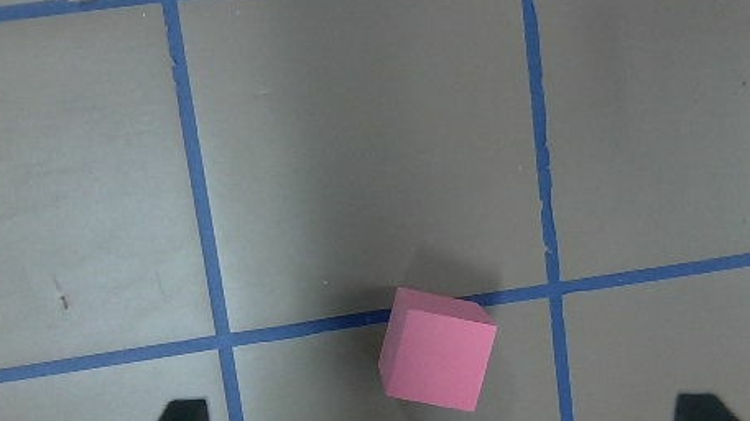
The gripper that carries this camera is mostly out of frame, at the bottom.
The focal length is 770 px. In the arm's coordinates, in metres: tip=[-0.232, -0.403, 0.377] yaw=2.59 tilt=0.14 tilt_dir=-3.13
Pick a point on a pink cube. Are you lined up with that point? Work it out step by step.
Pink cube: at (438, 351)
Going straight down, the gripper lands at: (348, 210)
Offset right in the picture ~ 0.051 m
Offset up in the picture ~ -0.083 m
Picture right, in the arm's axes = (cos(yaw), sin(yaw)) = (cos(2.59), sin(2.59)) = (-0.852, 0.524)
Picture up, in the arm's axes = (-sin(yaw), cos(yaw)) = (-0.524, -0.852)
Move = offset right * picture right + offset up * picture up = 0.051 * (-0.852, 0.524) + (-0.083) * (-0.524, -0.852) = (0.000, 0.097) m
New position = tip + move = (-0.232, -0.403) + (0.000, 0.097) = (-0.232, -0.306) m
Distance to move = sqrt(0.000**2 + 0.097**2) = 0.097 m
Lined up (within 0.02 m)? 0.097 >= 0.02, so no
